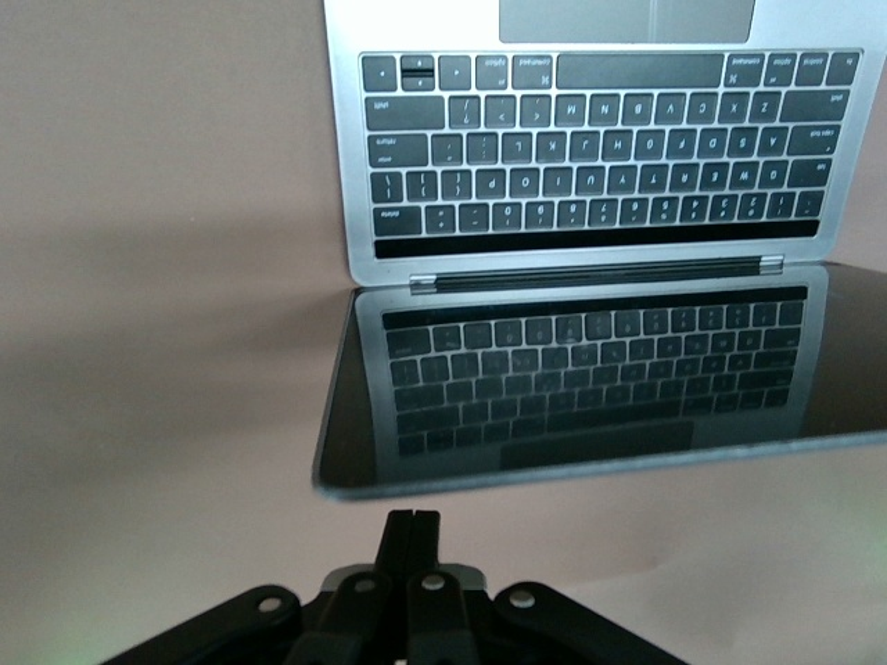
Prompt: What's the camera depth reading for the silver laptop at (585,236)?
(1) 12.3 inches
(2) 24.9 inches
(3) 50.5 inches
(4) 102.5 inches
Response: (1) 12.3 inches

